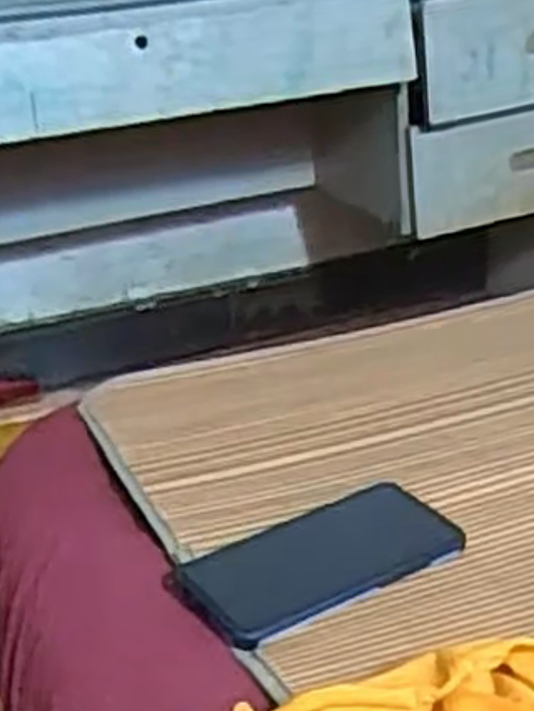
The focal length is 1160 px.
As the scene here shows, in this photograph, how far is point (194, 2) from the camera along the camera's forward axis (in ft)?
4.845

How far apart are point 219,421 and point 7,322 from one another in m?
1.348

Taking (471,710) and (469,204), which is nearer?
(471,710)

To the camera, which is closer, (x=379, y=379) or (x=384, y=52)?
(x=379, y=379)

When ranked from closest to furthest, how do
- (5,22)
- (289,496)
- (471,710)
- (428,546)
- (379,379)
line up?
(471,710) → (428,546) → (289,496) → (379,379) → (5,22)

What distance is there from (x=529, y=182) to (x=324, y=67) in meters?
0.341

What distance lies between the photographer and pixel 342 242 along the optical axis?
7.148 ft

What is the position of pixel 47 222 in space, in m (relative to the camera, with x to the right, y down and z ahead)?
(-0.358, -0.215, 1.916)

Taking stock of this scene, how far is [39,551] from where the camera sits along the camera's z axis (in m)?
0.748

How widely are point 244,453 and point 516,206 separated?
100.8 centimetres

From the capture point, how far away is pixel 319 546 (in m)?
0.664

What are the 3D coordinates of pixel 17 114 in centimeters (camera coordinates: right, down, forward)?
(-30.8, -29.6, 146.0)

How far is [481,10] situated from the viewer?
1536 mm

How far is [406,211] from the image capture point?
5.720ft

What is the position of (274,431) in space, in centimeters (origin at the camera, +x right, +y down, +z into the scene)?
(0.5, 5.5, 84.0)

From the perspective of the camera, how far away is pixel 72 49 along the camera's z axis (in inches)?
57.71

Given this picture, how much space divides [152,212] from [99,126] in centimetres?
48.7

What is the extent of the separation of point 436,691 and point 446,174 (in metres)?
1.249

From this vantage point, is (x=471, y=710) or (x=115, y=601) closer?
(x=471, y=710)

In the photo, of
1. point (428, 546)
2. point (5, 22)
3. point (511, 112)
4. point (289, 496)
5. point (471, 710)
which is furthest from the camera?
point (511, 112)

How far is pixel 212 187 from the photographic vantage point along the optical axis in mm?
2010

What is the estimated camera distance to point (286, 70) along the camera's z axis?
154.4 centimetres

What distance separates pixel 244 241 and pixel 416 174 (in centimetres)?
53.1
